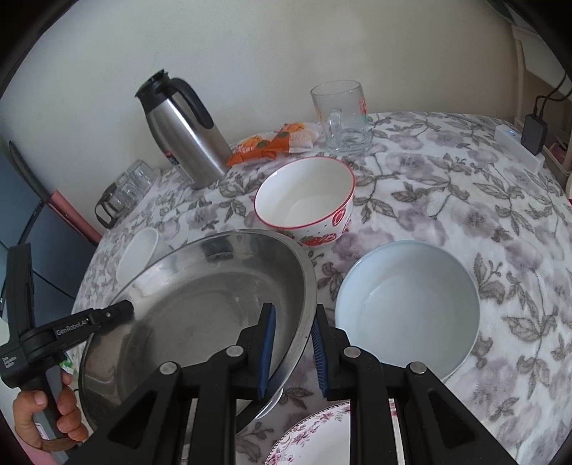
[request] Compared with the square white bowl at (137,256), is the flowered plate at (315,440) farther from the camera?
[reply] nope
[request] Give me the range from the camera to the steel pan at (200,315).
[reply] approx. 7.2 inches
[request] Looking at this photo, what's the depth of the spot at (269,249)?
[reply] approx. 7.1 inches
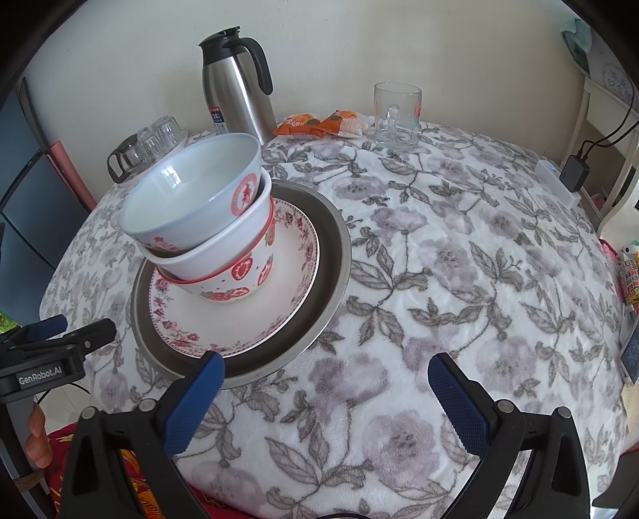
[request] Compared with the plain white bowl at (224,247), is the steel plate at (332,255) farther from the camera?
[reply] yep
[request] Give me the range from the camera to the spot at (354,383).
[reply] approx. 7.8 inches
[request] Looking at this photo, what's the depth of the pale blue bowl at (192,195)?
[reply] approx. 6.6 inches
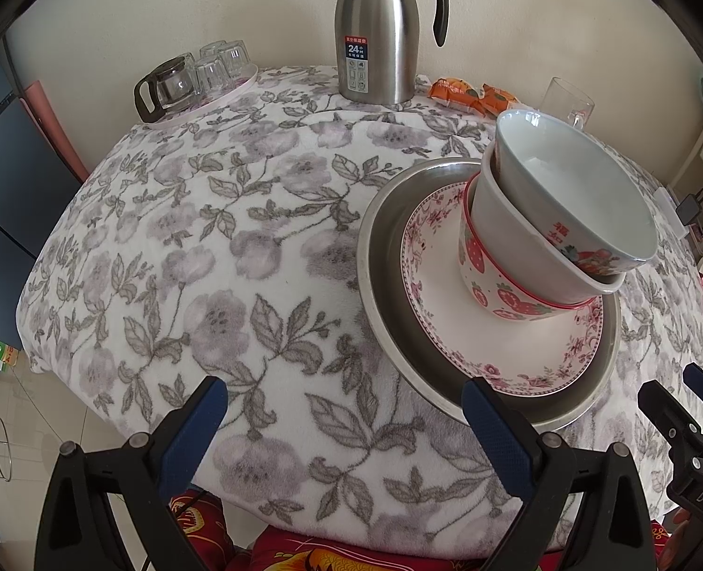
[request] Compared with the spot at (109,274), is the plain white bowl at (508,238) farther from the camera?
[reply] nope
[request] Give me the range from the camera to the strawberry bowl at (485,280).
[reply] approx. 6.3 inches
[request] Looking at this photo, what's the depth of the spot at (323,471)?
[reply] approx. 7.0 inches
